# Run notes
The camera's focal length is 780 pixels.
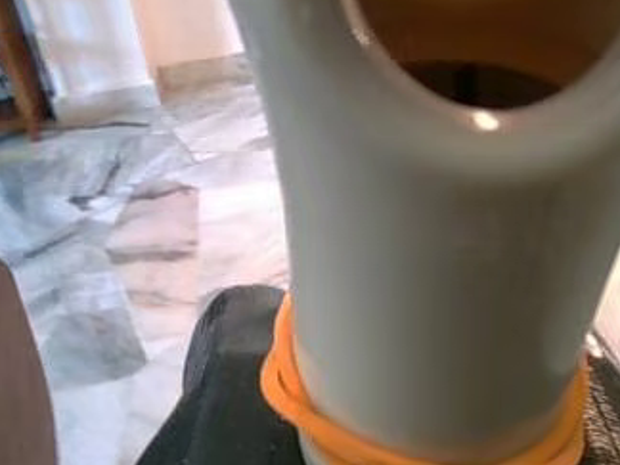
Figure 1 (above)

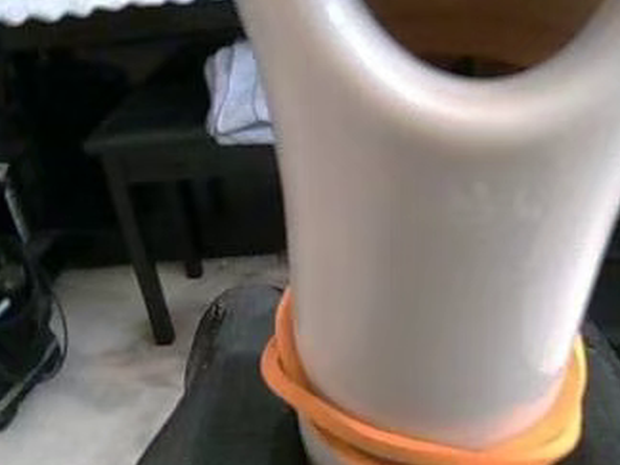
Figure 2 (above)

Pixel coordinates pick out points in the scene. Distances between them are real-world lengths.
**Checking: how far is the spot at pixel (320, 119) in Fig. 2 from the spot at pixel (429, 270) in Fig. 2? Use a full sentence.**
Going straight from the spot at pixel (320, 119) in Fig. 2 to the spot at pixel (429, 270) in Fig. 2 covers 16 mm.

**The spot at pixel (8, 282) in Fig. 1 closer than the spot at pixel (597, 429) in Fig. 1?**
Nope.

